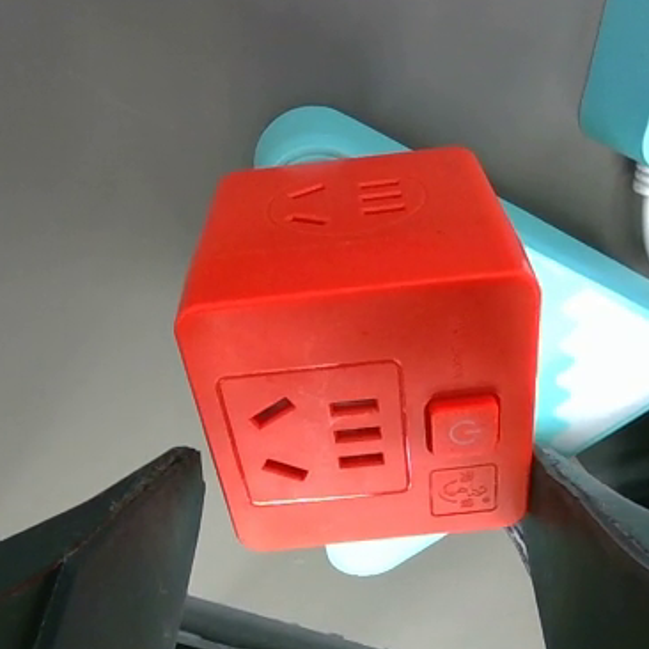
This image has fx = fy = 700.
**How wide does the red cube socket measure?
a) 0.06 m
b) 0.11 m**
a

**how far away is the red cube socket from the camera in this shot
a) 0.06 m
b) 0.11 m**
b

